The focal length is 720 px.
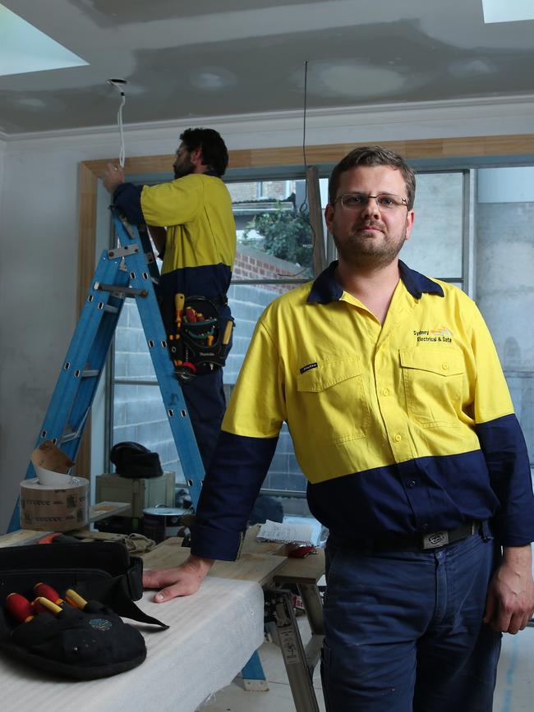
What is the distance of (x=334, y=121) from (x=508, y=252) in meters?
1.35

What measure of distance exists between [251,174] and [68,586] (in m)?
3.34

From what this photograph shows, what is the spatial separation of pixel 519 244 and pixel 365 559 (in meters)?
3.43

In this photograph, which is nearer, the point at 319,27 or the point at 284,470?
the point at 319,27

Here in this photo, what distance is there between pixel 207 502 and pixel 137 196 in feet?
6.50

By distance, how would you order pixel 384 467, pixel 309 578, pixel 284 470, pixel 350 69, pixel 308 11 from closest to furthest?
pixel 384 467 → pixel 309 578 → pixel 308 11 → pixel 350 69 → pixel 284 470

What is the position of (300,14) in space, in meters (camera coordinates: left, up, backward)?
(-0.13, 1.38, -2.91)

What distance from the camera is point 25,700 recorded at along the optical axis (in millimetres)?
1024

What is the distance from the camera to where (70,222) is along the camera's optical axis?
4.58 m

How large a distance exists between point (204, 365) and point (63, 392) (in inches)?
25.6

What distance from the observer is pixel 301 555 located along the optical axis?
2.04m

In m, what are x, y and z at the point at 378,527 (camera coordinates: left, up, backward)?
(-0.22, -0.35, -1.45)

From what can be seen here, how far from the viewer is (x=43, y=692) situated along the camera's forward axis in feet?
3.45

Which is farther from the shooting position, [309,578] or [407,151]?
[407,151]

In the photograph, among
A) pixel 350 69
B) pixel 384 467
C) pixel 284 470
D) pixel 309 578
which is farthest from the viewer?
pixel 284 470

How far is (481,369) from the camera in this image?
5.11ft

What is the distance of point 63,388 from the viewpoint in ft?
10.7

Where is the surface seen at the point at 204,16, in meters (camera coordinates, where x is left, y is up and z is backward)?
(0.26, 1.39, -2.94)

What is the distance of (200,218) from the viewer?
343 cm

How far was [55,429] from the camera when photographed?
3234 millimetres

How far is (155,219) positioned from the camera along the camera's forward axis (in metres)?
3.27

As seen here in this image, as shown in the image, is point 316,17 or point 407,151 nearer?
point 316,17

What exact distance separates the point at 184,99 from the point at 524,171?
2.18 metres
